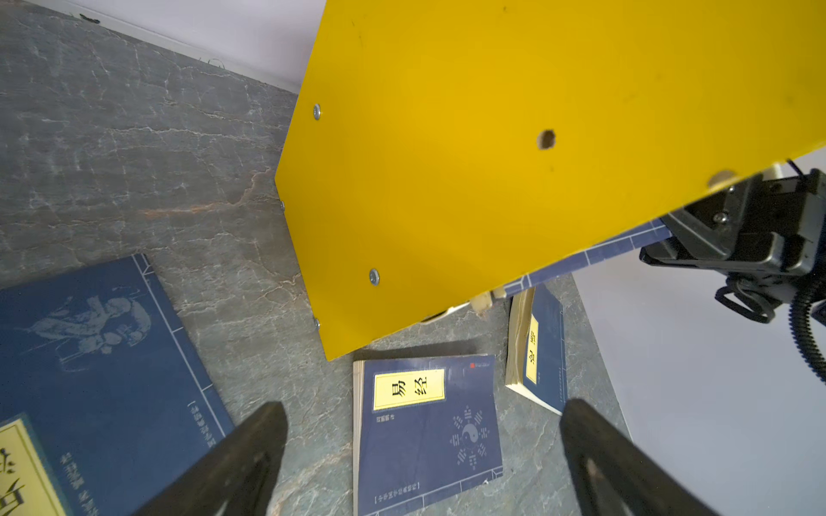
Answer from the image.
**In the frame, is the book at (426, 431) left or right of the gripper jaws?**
right

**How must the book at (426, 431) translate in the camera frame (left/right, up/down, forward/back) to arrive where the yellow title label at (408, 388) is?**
0.7 in left, then 1.6 in up, then 0.2 in forward

